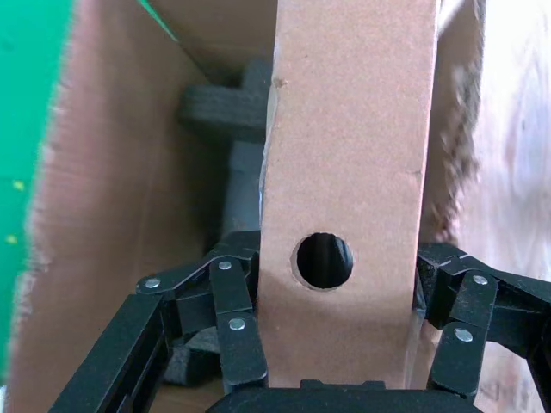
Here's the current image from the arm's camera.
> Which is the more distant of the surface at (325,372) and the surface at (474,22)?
The surface at (474,22)
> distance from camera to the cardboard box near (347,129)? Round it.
12 cm
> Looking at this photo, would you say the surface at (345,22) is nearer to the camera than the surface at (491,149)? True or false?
True
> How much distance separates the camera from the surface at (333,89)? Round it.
12 cm
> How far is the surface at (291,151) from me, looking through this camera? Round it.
12 cm
